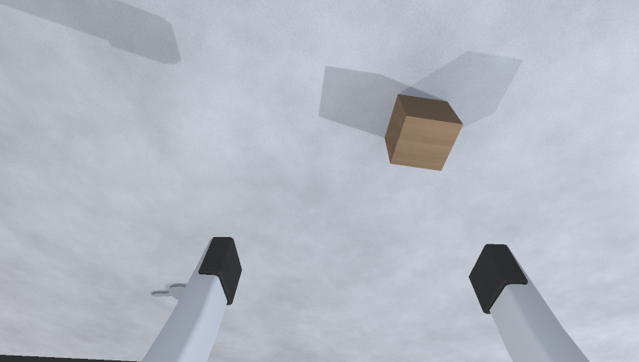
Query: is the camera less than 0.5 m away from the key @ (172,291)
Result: Yep
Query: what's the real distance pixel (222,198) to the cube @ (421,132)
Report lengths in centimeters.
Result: 15.4
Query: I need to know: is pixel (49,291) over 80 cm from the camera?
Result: Nope
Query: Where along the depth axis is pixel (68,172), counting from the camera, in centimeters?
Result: 22.2
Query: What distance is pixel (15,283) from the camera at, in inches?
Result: 12.9
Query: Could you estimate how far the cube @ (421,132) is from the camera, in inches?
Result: 5.9
